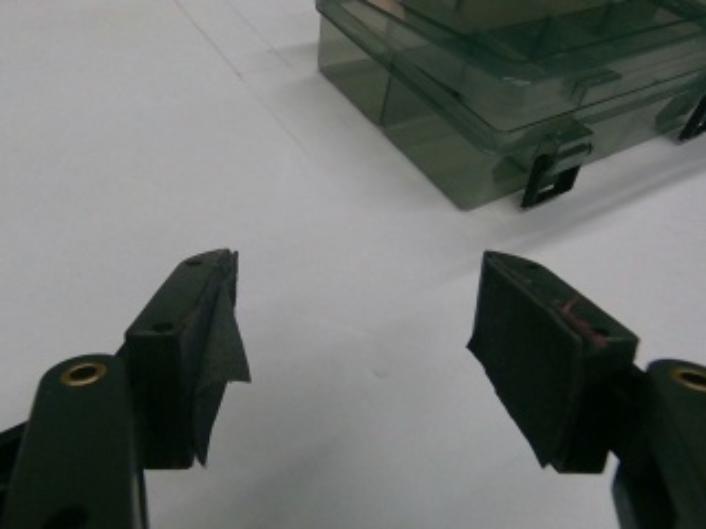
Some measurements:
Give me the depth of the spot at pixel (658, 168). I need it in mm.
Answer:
It's roughly 251mm from the lens.
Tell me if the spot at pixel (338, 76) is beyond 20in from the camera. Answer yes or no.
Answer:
no
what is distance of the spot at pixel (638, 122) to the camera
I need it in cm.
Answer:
Close to 23.9cm.
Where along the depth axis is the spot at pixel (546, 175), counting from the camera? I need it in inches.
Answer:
Approximately 7.8in.
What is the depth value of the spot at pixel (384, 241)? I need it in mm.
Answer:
Roughly 190mm from the viewpoint.
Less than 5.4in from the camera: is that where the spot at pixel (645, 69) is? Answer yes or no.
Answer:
no
